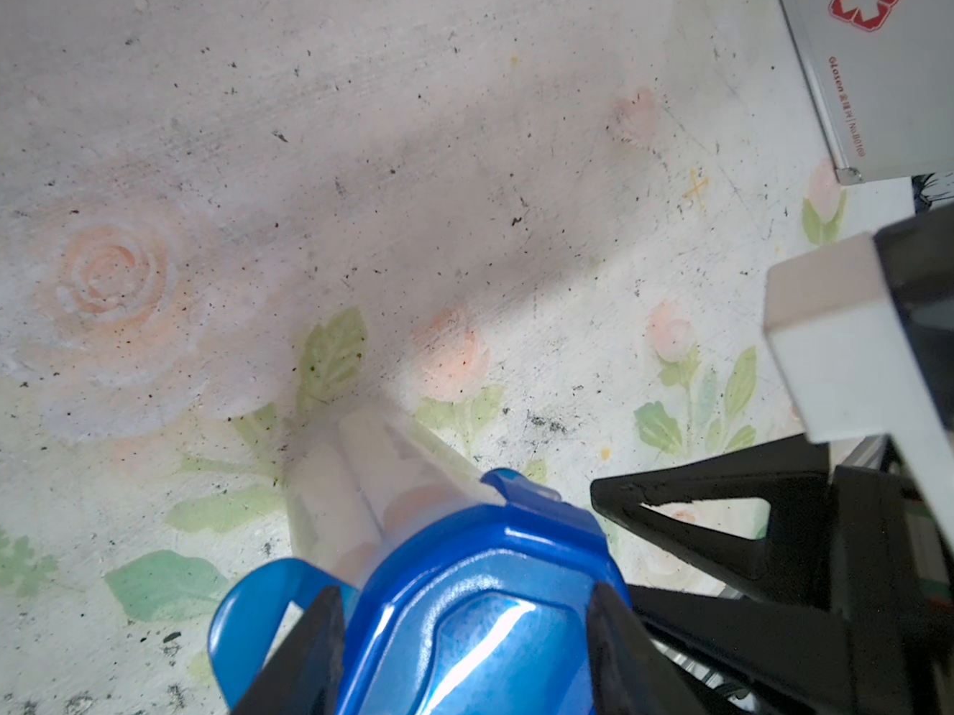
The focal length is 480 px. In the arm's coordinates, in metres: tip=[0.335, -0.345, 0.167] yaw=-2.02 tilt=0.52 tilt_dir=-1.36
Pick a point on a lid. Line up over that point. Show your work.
Lid: pixel (469, 654)
Going straight down, the gripper lands at: (458, 592)
Gap right in the picture ≈ 0.003 m
Gap up in the picture ≈ -0.015 m
Picture right, in the arm's axes = (cos(yaw), sin(yaw)) = (cos(-2.02), sin(-2.02)) = (-0.434, -0.901)
Picture up, in the arm's axes = (-sin(yaw), cos(yaw)) = (0.901, -0.434)
Move = gap right * picture right + gap up * picture up = 0.003 * (-0.434, -0.901) + (-0.015) * (0.901, -0.434) = (-0.015, 0.004) m
Target = tip + move = (0.335, -0.345) + (-0.015, 0.004) = (0.320, -0.341) m
Length of the move = sqrt((-0.015)^2 + 0.004^2) = 0.016 m
Lined up before the move (within 0.02 m)? 0.016 < 0.02, so yes
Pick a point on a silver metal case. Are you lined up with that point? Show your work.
Silver metal case: pixel (932, 52)
Going straight down, the gripper lands at: (458, 592)
Gap right in the picture ≈ 0.351 m
Gap up in the picture ≈ 0.179 m
Picture right, in the arm's axes = (cos(yaw), sin(yaw)) = (cos(-2.02), sin(-2.02)) = (-0.434, -0.901)
Picture up, in the arm's axes = (-sin(yaw), cos(yaw)) = (0.901, -0.434)
Move = gap right * picture right + gap up * picture up = 0.351 * (-0.434, -0.901) + 0.179 * (0.901, -0.434) = (0.009, -0.394) m
Target = tip + move = (0.335, -0.345) + (0.009, -0.394) = (0.344, -0.739) m
Length of the move = sqrt(0.009^2 + (-0.394)^2) = 0.394 m
Lined up (within 0.02 m)? 0.394 >= 0.02, so no
